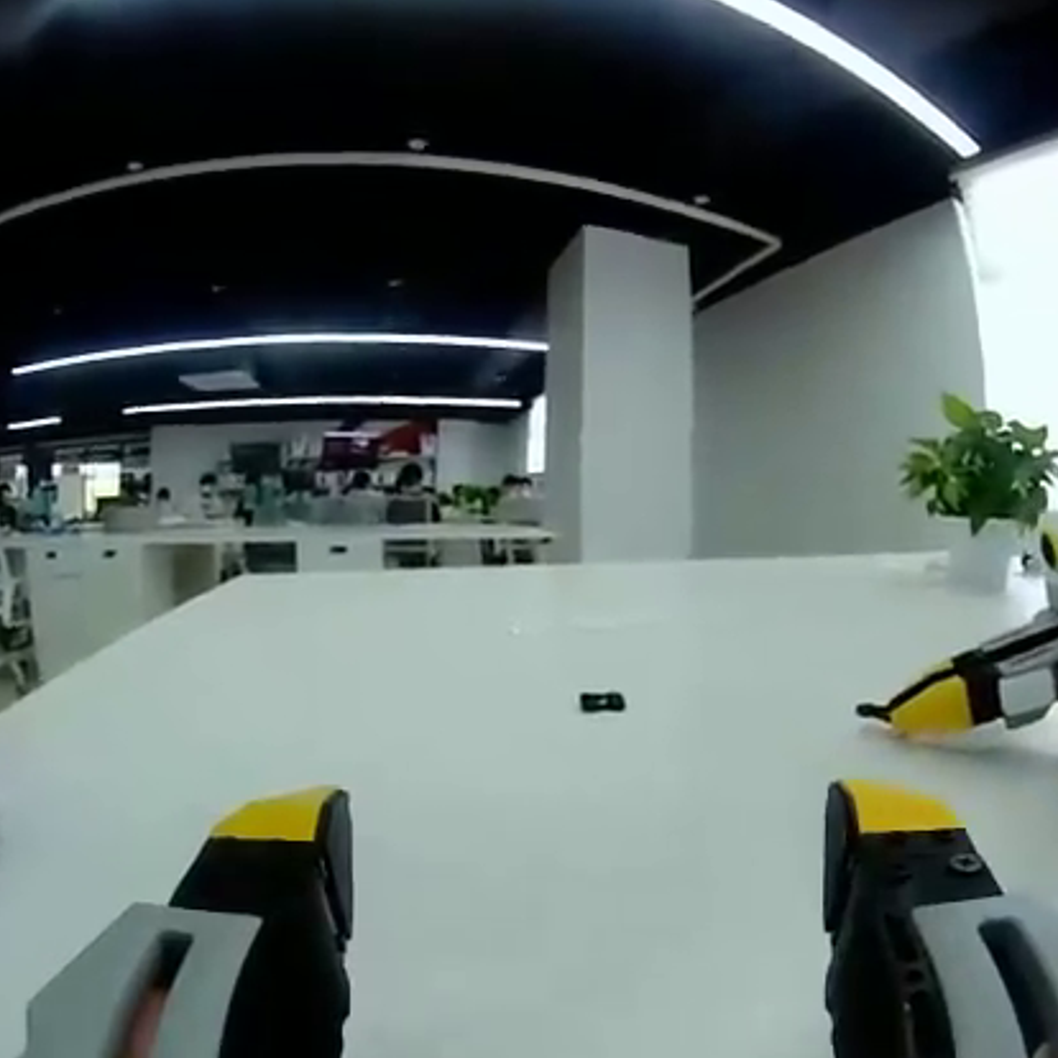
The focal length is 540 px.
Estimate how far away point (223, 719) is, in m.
0.276
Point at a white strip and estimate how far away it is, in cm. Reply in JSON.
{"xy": [318, 336], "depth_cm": 412.6}
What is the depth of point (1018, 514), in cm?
75.2
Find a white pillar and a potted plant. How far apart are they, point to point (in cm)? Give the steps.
White pillar: at (617, 290), depth ≈ 294.0 cm
Potted plant: at (987, 474), depth ≈ 78.5 cm
Gap in the image plane ≈ 145.1 cm
Depth gap = 294.0 - 78.5 = 215.5 cm
Total distance = √(gap in the image plane² + depth gap²) = √(145.1² + 215.5²) = 259.8 cm
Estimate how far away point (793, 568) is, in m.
1.012
